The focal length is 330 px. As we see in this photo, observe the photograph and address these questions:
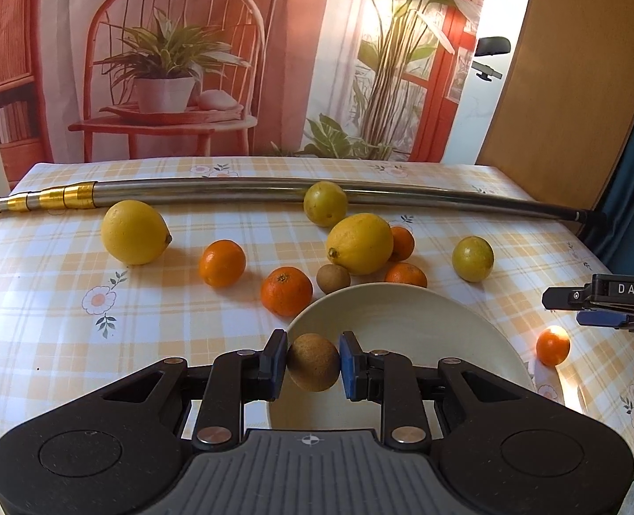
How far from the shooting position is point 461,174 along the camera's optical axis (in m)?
0.570

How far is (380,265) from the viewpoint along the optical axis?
288mm

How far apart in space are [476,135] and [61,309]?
133.1 cm

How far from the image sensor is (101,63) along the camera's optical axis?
51.8cm

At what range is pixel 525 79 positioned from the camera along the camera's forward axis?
21.03 inches

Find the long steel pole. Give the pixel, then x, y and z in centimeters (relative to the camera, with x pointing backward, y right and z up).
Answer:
[238, 190], at (-34.9, -8.5, 7.3)

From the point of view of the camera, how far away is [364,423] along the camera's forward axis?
0.638 feet

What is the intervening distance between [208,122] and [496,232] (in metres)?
0.628

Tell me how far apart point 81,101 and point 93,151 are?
136 mm

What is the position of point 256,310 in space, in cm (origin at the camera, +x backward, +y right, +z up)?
(-25.6, -4.8, -4.1)

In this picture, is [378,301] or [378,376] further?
[378,301]

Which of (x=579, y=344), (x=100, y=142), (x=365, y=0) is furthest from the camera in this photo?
(x=100, y=142)

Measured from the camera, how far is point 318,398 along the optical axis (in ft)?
0.660

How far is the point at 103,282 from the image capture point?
0.796 ft

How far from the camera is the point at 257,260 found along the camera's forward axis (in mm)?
299

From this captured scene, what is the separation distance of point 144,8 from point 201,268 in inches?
24.64

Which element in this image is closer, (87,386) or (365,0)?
(87,386)

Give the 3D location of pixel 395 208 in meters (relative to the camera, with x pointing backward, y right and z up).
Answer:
(-0.412, 0.100, 0.062)
